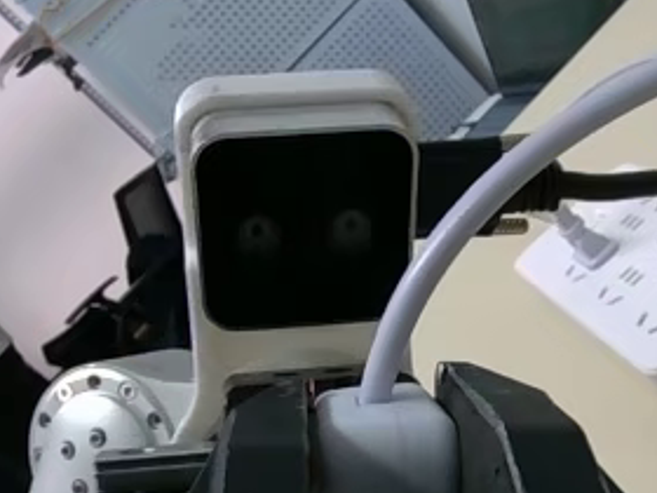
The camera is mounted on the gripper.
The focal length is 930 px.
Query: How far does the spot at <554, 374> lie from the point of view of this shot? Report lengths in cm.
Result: Looks like 46.1 centimeters.
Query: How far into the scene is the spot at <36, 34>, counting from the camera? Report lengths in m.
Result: It's roughly 1.599 meters from the lens.
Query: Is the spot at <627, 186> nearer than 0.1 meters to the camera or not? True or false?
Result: false
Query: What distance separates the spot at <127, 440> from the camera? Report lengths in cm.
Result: The spot at <127, 440> sits about 26.8 centimeters away.
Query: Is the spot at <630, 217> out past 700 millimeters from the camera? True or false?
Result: false
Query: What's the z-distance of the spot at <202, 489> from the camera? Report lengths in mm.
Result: The depth is 77 millimeters.
